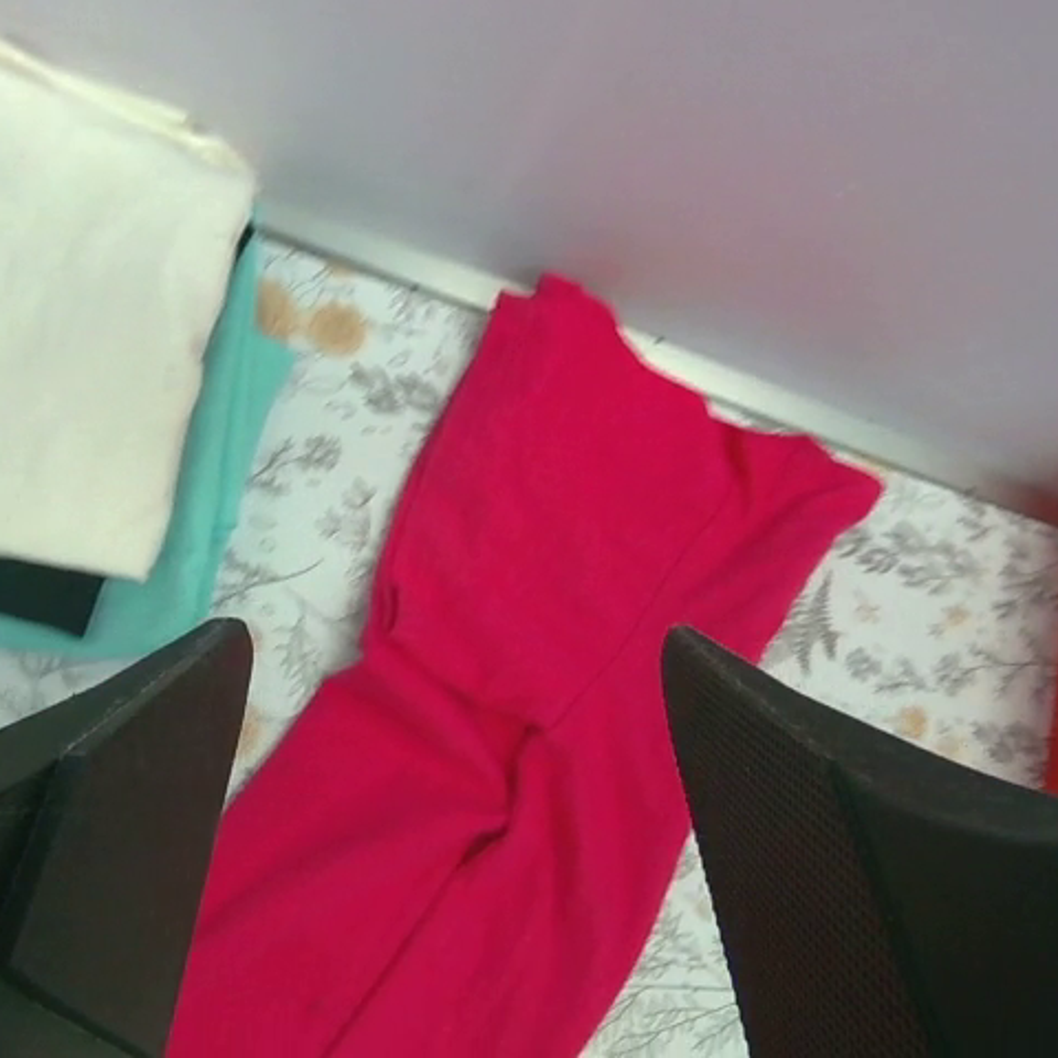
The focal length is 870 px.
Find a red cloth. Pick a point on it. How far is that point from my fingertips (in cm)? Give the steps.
Where the fingertips would meet: at (448, 641), depth ≈ 14.9 cm
Red cloth: at (441, 869), depth ≈ 39.9 cm
Forward = object depth - fingertip depth = 39.9 - 14.9 = 25.0 cm
Right of the fingertips ≈ -0.5 cm
Down from the fingertips ≈ 13.6 cm
Total distance = √(forward² + right² + down²) = √(25.0² + (-0.5)² + 13.6²) = 28.5 cm
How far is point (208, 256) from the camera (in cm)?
37.8
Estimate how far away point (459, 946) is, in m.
0.395
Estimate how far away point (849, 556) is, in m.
0.485
